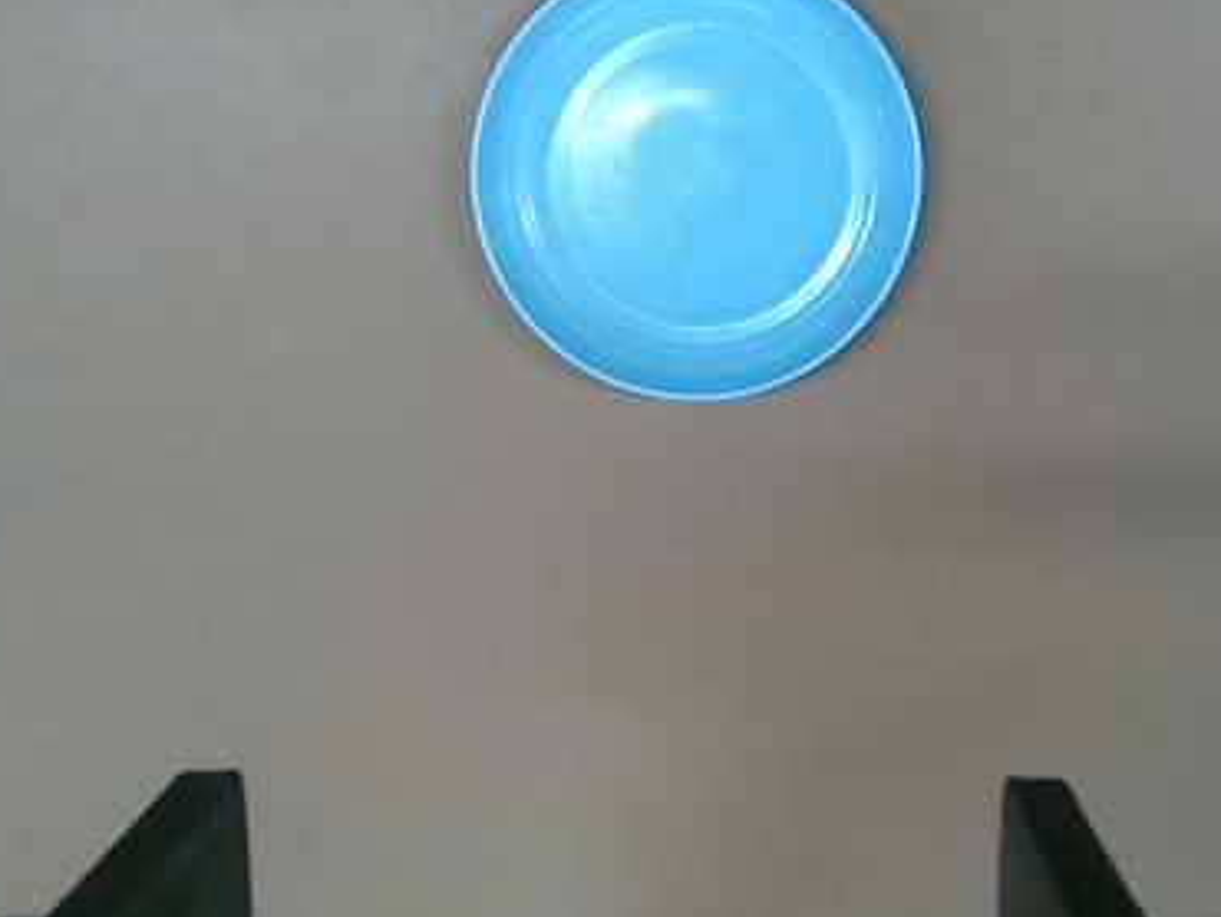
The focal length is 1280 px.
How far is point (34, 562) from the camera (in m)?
0.641
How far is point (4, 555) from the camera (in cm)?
64.1
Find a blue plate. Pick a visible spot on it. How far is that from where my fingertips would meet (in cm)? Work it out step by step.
Where the fingertips would meet: at (623, 850), depth ~ 16.4 cm
Blue plate: at (697, 140), depth ~ 58.1 cm
Ahead = object depth - fingertip depth = 58.1 - 16.4 = 41.7 cm
Right of the fingertips ~ 0.8 cm
Down from the fingertips ~ -16.5 cm
Total distance = sqrt(ahead**2 + right**2 + down**2) = sqrt(41.7**2 + 0.8**2 + (-16.5)**2) = 44.9 cm
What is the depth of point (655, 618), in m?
0.630
